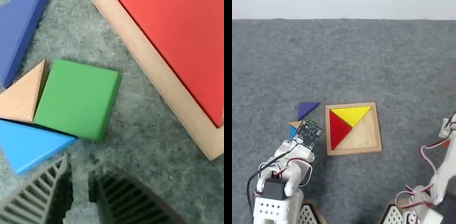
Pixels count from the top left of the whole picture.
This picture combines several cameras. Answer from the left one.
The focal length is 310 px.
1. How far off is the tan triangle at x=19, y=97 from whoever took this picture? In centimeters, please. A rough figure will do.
About 16 centimeters.
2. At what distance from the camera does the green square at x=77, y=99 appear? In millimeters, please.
About 151 millimeters from the camera.
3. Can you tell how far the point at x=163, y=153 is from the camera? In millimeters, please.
Close to 149 millimeters.
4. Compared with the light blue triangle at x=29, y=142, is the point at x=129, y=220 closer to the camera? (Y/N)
Y
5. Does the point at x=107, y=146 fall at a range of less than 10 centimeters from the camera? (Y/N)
N
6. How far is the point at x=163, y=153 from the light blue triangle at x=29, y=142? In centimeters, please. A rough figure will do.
The distance is about 7 centimeters.
